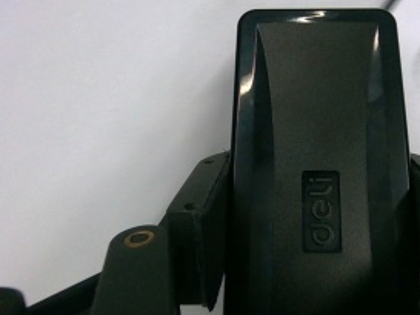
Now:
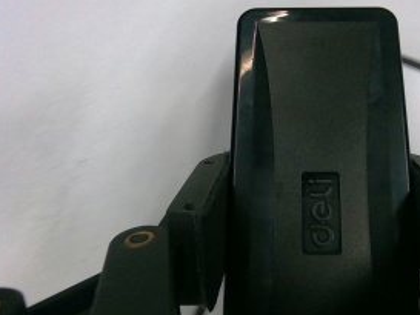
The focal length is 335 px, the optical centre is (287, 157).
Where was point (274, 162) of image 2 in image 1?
moved
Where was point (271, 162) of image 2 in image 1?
moved
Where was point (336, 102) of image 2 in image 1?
moved
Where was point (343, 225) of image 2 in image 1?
moved
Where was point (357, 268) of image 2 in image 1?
moved
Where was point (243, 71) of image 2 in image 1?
moved
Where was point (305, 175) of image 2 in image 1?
moved
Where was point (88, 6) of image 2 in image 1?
out of view
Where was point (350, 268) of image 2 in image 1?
moved
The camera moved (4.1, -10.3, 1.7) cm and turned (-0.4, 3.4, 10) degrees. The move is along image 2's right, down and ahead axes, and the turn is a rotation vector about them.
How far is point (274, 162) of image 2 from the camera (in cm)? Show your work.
Match in image 1: it moved, so can't triangulate
Depth ≈ 8.3 cm
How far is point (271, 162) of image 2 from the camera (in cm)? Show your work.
Match in image 1: it moved, so can't triangulate
Depth ≈ 8.3 cm
